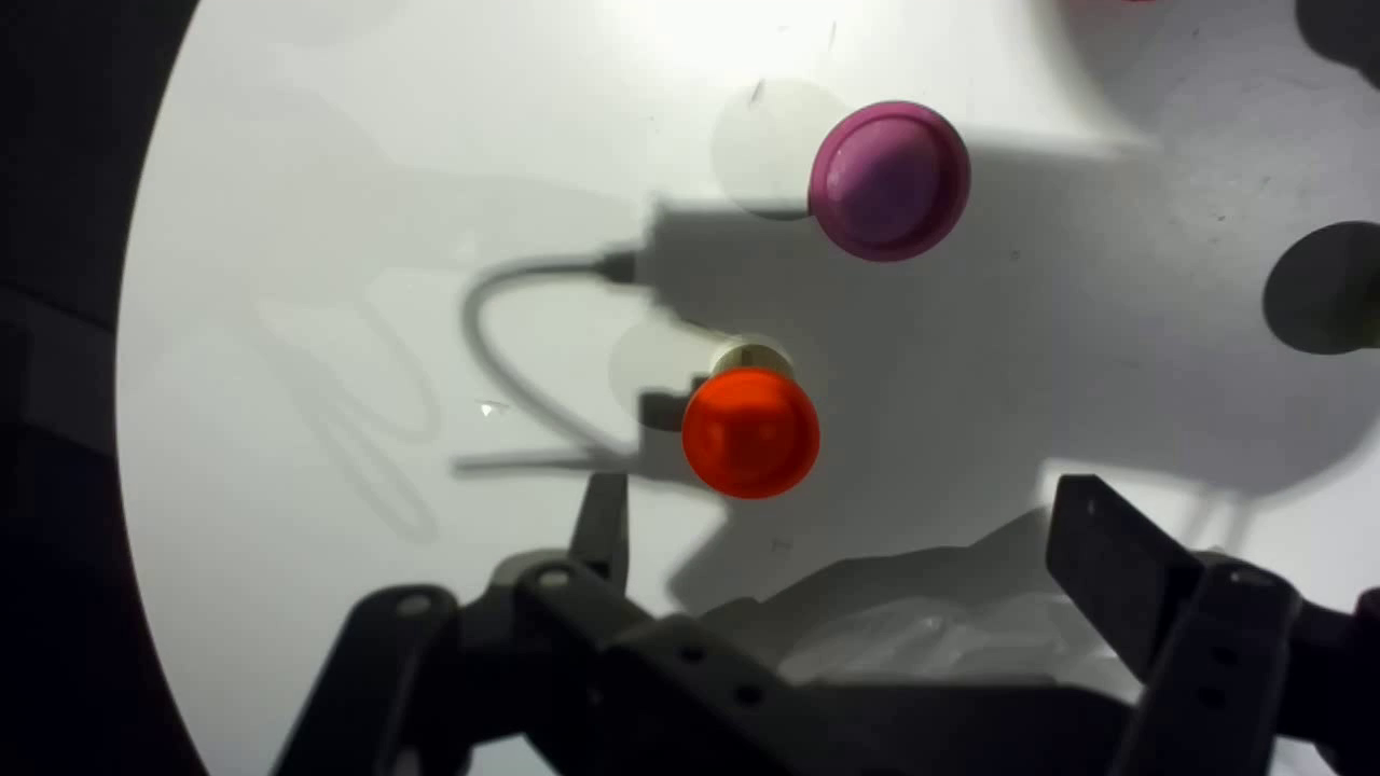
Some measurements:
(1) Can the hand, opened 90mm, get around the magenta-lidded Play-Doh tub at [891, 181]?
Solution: Yes.
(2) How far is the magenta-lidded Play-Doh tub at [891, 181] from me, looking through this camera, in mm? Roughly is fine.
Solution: 257mm, roughly.
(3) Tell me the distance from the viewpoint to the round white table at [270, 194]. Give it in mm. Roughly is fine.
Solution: About 335mm from the camera.
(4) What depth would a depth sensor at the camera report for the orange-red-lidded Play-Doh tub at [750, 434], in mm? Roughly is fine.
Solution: Approximately 300mm.
